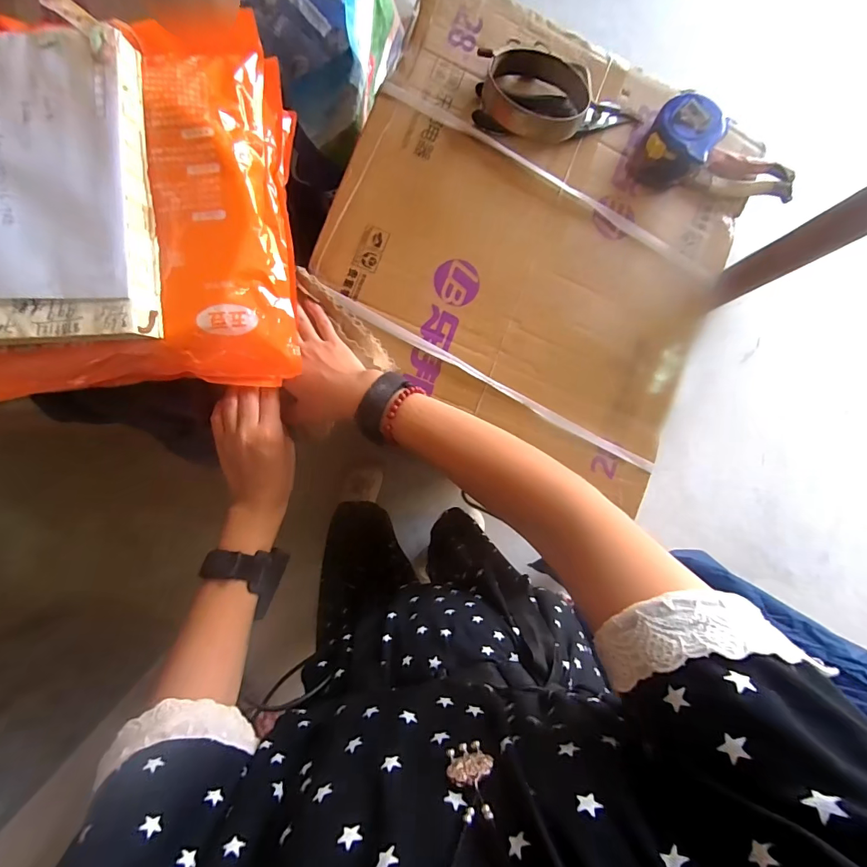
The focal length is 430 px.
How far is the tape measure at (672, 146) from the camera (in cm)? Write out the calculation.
Endpoints: (709, 98), (648, 188)
True size ≈ 12.2 cm
Apparent size = √((709 - 648)² + (188 - 98)²) = 109 px
Depth = focal length × true size / apparent size = 430 × 12.2 / 109 = 48.1 cm
